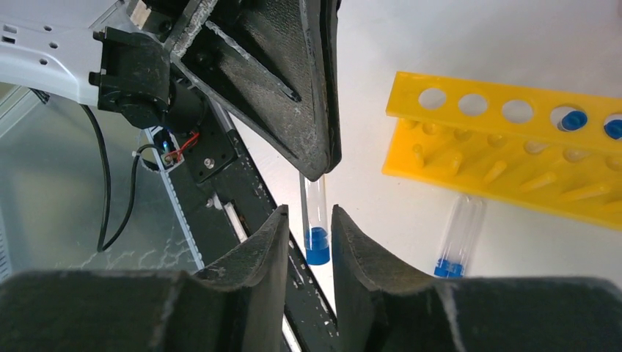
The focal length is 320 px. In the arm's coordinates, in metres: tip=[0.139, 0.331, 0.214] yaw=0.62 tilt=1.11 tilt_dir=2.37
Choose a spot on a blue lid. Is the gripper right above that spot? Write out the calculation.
Blue lid: pixel (575, 120)
Where the gripper would land: (316, 213)
Error right in the picture ≈ 0.156 m
Error up in the picture ≈ 0.069 m
Picture right, in the arm's axes = (cos(yaw), sin(yaw)) = (cos(0.62), sin(0.62)) = (0.814, 0.581)
Picture up, in the arm's axes = (-sin(yaw), cos(yaw)) = (-0.581, 0.814)
Move = error right · picture right + error up · picture up = 0.156 · (0.814, 0.581) + 0.069 · (-0.581, 0.814) = (0.087, 0.147) m
Goal = tip + move = (0.139, 0.331) + (0.087, 0.147) = (0.226, 0.478) m
Length of the move = √(0.087² + 0.147²) = 0.171 m
Lined up (within 0.02 m)? 0.171 ≥ 0.02, so no
